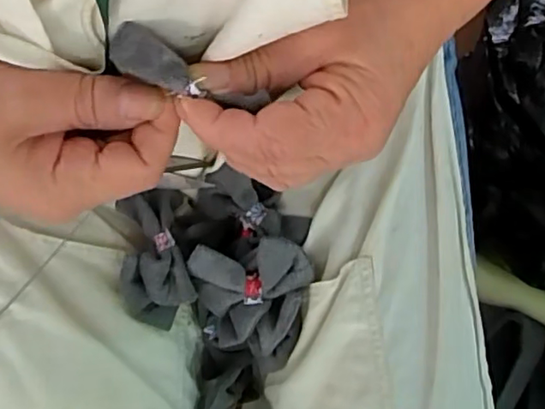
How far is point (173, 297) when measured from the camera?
33.4 cm

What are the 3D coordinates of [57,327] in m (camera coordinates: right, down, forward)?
(-0.119, 0.069, 0.323)

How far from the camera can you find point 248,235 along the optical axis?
356mm

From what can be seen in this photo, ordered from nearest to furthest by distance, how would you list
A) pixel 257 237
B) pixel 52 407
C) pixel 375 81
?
1. pixel 375 81
2. pixel 52 407
3. pixel 257 237

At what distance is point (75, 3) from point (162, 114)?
57mm

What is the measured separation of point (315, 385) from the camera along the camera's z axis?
0.338m

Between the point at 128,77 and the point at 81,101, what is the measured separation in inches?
0.96

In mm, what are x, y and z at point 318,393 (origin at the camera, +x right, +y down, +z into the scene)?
(26, 108, 337)

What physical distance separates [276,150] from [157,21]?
74mm

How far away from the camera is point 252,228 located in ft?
1.162

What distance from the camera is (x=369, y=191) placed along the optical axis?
1.128ft

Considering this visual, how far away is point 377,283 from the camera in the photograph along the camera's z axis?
33.4 centimetres

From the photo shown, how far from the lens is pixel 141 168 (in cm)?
25.1

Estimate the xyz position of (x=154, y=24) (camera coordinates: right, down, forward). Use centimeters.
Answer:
(-5.0, -7.6, 24.3)

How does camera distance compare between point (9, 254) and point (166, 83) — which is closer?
point (166, 83)

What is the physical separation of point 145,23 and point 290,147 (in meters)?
0.080

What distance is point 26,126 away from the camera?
0.238 metres

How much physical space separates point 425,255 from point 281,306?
89 millimetres

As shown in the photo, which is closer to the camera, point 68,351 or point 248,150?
point 248,150

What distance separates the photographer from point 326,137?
23.6 centimetres

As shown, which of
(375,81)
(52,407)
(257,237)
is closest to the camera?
(375,81)

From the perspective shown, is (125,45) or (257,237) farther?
(257,237)

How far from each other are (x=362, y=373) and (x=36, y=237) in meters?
0.201
